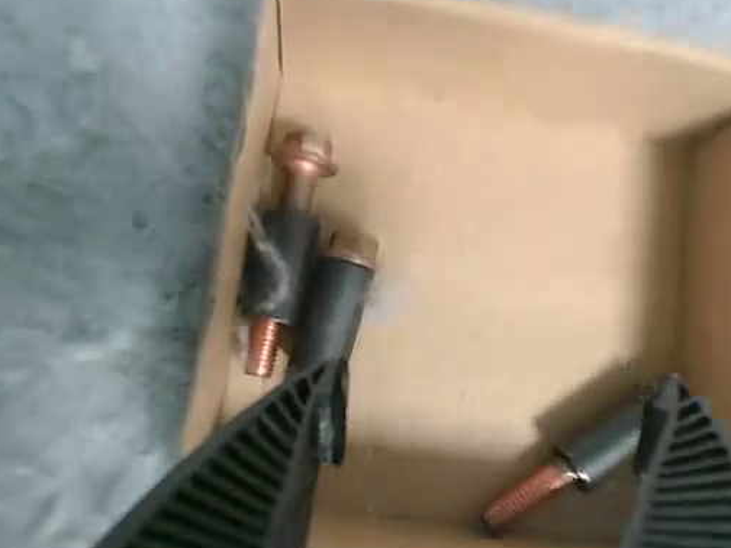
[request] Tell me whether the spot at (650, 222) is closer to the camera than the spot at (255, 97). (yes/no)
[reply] no
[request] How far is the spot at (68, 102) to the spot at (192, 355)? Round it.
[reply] 9 centimeters
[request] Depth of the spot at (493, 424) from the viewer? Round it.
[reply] 22 centimeters
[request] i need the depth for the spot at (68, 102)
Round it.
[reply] 22 centimeters
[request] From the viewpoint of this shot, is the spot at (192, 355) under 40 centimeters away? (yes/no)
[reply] yes
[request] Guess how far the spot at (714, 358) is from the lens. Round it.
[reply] 21 centimeters
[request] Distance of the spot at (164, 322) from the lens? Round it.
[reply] 21 centimeters
